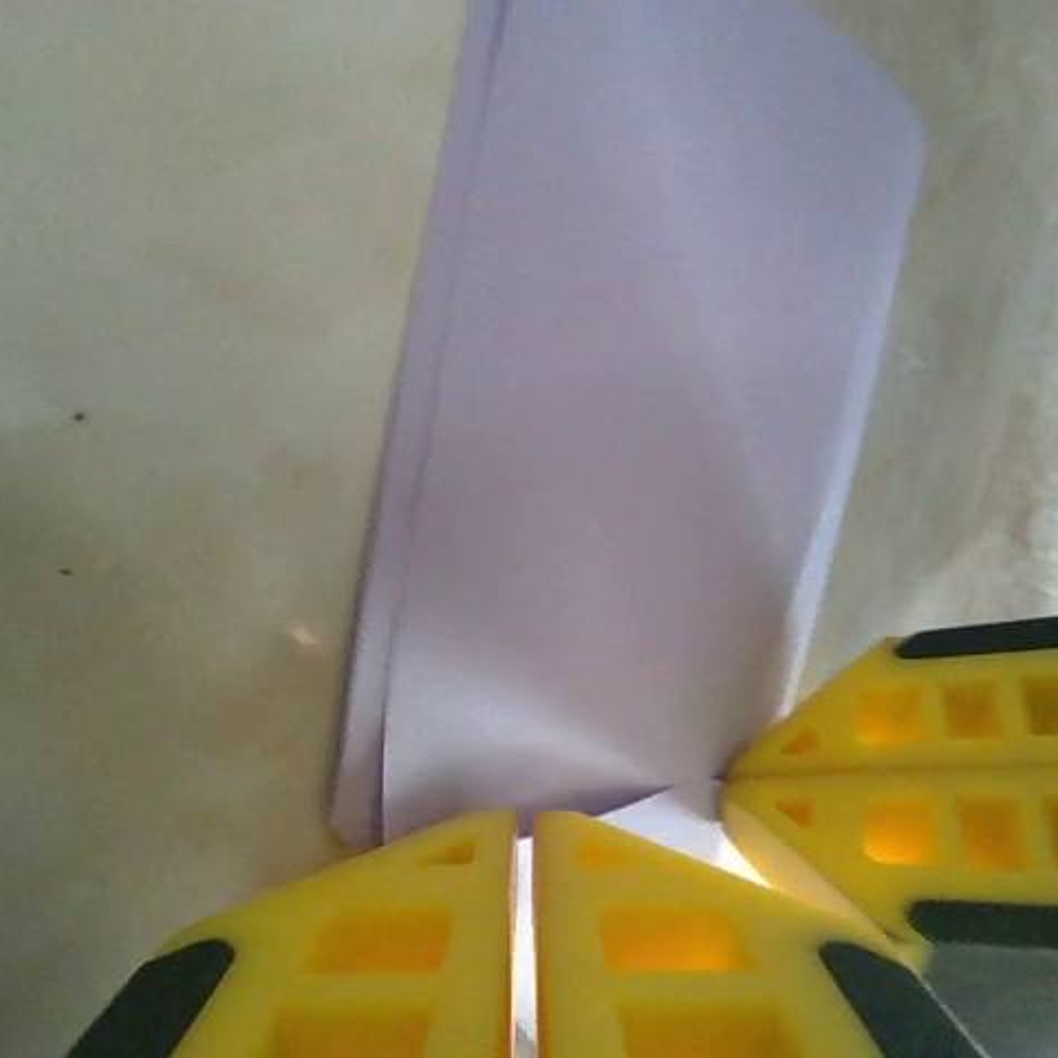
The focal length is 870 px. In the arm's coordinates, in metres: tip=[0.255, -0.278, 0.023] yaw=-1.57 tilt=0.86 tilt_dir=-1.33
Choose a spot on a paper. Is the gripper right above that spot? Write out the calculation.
Paper: at (629, 419)
Where the gripper would land: (470, 821)
Error right in the picture ≈ 0.026 m
Error up in the picture ≈ 0.043 m
Picture right, in the arm's axes = (cos(yaw), sin(yaw)) = (cos(-1.57), sin(-1.57)) = (0.001, -1.000)
Picture up, in the arm's axes = (-sin(yaw), cos(yaw)) = (1.000, 0.001)
Move = error right · picture right + error up · picture up = 0.026 · (0.001, -1.000) + 0.043 · (1.000, 0.001) = (0.043, -0.026) m
Target = tip + move = (0.255, -0.278) + (0.043, -0.026) = (0.298, -0.304) m
Distance to move = √(0.043² + (-0.026)²) = 0.050 m
Lined up (within 0.02 m)? 0.050 ≥ 0.02, so no
